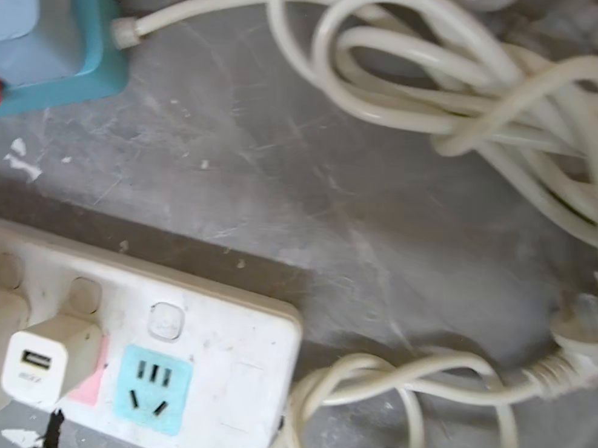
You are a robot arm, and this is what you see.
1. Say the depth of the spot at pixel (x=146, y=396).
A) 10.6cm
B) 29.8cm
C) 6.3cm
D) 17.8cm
D
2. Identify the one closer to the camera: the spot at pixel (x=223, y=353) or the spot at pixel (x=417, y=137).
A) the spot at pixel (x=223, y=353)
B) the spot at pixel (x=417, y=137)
A
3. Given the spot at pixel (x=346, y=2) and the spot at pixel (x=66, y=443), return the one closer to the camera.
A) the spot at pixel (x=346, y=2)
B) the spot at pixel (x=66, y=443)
A
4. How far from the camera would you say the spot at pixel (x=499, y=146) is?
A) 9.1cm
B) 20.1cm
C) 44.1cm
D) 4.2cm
B
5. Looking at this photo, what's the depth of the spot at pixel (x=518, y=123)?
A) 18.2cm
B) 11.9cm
A
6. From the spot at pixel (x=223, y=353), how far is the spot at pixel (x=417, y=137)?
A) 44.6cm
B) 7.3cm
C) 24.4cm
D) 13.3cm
D
